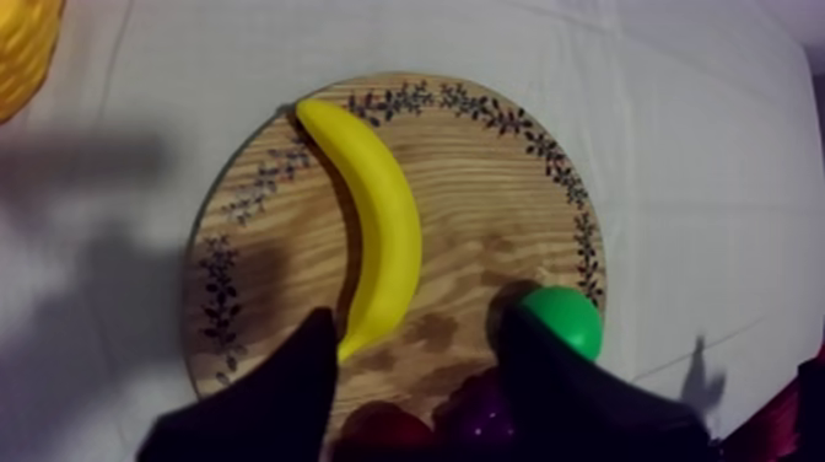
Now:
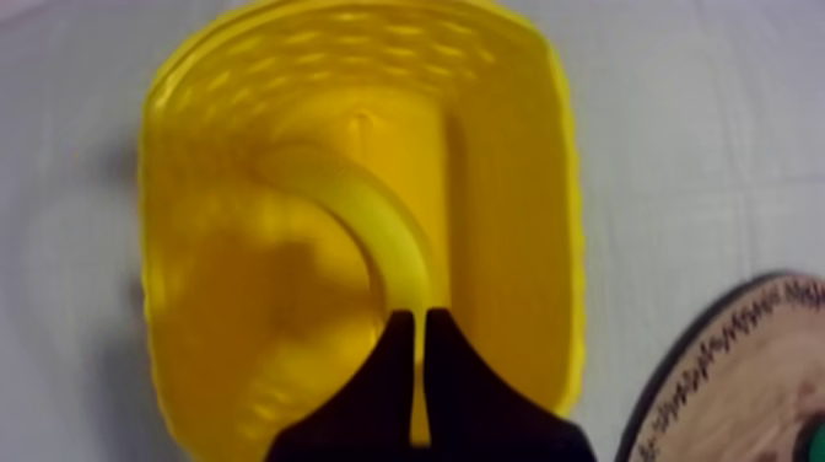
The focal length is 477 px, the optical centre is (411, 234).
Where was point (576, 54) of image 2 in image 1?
out of view
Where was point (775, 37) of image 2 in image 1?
out of view
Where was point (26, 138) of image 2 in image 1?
out of view
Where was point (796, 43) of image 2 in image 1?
out of view
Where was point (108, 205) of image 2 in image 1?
out of view
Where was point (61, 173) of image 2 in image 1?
out of view
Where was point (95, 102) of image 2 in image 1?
out of view
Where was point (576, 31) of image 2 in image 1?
out of view
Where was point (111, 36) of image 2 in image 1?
out of view
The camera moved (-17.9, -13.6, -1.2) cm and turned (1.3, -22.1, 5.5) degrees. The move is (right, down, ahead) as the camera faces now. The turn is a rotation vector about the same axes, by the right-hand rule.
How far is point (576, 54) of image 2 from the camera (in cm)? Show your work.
Same point in image 1: out of view, so can't triangulate
Estimated depth ~ 31.0 cm
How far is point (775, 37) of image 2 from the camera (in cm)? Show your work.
Same point in image 1: out of view, so can't triangulate
Estimated depth ~ 32.3 cm
